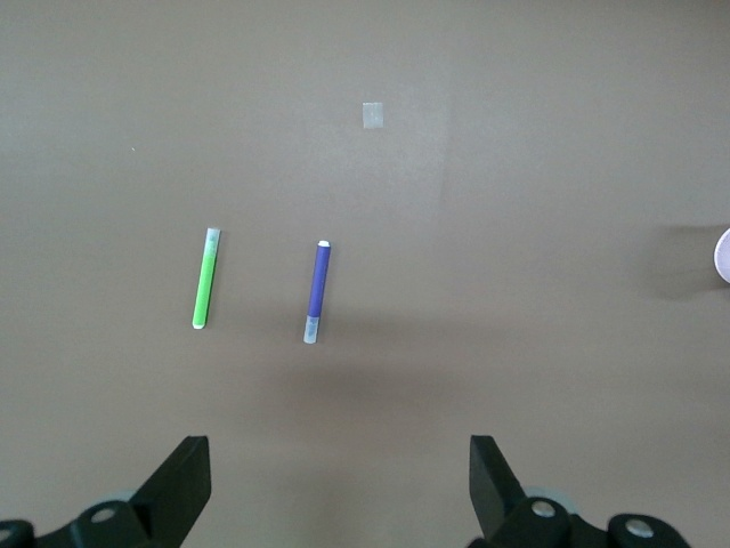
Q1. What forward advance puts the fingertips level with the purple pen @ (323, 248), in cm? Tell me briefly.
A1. Estimated 39.4 cm.

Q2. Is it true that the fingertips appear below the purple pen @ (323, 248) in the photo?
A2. Yes.

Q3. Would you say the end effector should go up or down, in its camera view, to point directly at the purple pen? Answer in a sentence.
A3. The answer is up.

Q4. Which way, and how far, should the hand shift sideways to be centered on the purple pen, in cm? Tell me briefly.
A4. For the purple pen: 4.7 cm to the left.

